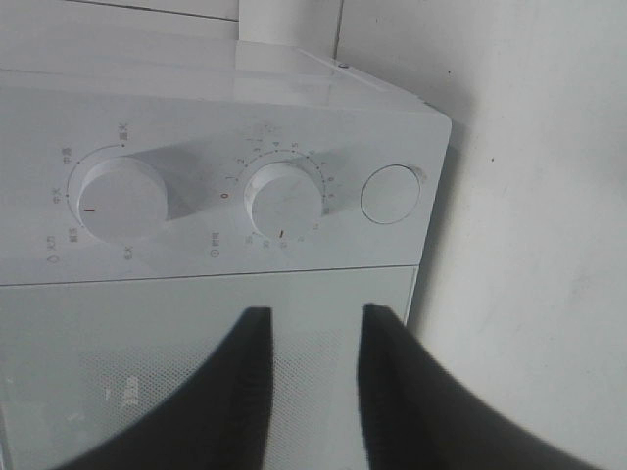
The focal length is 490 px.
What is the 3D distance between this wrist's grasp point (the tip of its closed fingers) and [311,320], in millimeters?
177

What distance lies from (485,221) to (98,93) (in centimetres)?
20.1

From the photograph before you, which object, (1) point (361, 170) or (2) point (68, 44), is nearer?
(1) point (361, 170)

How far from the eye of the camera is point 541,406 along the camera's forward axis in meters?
0.228

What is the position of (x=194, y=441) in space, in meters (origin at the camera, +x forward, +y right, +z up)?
(0.065, -0.016, -0.030)

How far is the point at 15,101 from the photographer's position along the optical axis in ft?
0.671

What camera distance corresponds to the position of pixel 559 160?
217 mm

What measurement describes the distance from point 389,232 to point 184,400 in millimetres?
217

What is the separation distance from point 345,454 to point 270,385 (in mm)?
275

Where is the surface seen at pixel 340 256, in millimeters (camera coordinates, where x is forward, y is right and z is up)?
(280, 16, -23)

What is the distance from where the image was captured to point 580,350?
0.677 ft

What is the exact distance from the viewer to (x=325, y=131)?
24.6cm

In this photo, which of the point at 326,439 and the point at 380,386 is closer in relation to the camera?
the point at 380,386

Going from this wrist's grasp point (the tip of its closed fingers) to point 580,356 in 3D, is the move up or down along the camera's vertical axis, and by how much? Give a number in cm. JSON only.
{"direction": "down", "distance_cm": 2.8}

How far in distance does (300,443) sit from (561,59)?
27.8 cm

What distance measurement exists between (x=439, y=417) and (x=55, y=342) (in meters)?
0.239

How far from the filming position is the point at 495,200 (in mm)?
259

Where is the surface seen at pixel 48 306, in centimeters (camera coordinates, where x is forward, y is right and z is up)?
(24.4, -13.1, -4.5)

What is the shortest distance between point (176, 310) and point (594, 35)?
0.234 meters

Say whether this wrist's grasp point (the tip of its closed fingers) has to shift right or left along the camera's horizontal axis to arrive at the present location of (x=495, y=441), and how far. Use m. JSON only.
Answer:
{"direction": "right", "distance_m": 0.024}

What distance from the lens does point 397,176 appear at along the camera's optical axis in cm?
26.8

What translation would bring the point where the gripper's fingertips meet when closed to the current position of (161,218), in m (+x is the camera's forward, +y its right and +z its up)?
(0.103, -0.069, 0.030)

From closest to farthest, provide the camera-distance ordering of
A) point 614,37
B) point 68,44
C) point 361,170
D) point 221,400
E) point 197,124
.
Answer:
point 221,400 < point 614,37 < point 197,124 < point 361,170 < point 68,44

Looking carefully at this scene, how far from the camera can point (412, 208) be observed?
280 mm

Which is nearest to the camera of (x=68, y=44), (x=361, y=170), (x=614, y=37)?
(x=614, y=37)

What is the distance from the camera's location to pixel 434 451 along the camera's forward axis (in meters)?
0.062

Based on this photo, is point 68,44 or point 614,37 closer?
point 614,37
